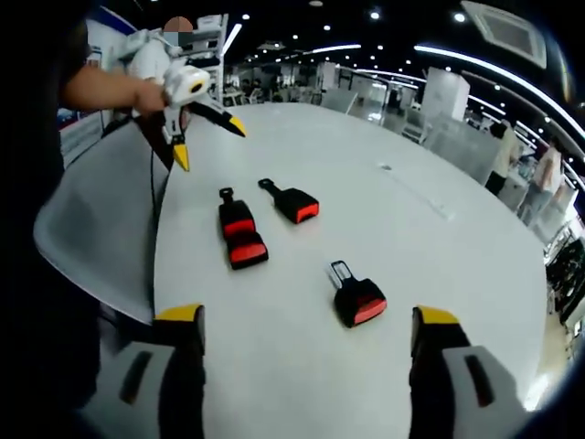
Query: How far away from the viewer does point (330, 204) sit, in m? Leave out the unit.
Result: 0.367
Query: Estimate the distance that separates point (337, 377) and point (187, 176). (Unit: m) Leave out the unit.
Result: 0.503
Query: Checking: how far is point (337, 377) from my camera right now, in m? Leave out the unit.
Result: 0.147
